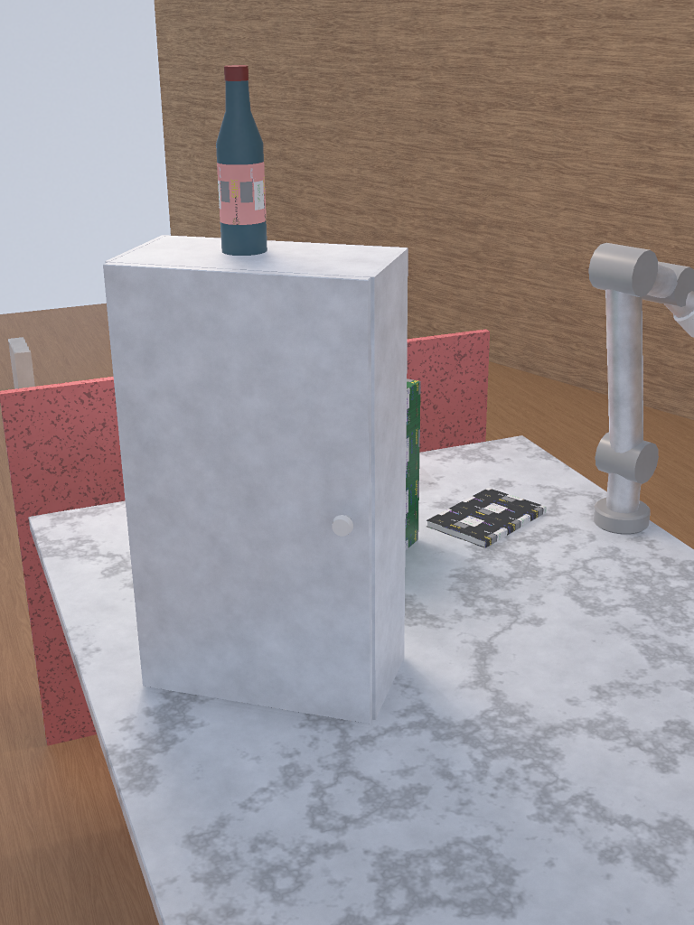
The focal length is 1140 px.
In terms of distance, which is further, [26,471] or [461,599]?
[26,471]

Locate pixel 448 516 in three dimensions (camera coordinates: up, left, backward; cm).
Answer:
(-10.3, -19.4, -218.6)

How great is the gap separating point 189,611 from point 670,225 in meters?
3.369

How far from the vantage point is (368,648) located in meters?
1.546

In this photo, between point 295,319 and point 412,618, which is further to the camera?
point 412,618

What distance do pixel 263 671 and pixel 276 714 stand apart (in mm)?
66

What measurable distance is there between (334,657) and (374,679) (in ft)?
0.215

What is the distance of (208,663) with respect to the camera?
5.364 feet

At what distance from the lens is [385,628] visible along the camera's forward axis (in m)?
1.609

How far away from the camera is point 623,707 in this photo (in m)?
1.626

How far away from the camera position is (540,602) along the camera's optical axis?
1904mm

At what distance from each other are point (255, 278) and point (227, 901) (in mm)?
727

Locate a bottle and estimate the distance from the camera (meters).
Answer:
(240, 171), 1.438 meters

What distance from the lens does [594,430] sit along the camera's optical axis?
4488 mm

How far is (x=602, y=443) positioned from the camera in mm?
2125

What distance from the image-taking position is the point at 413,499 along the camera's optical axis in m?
2.071

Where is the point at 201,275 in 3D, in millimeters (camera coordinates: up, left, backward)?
(230, 179, -1410)

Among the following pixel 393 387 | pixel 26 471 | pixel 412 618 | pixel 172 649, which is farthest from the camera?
pixel 26 471
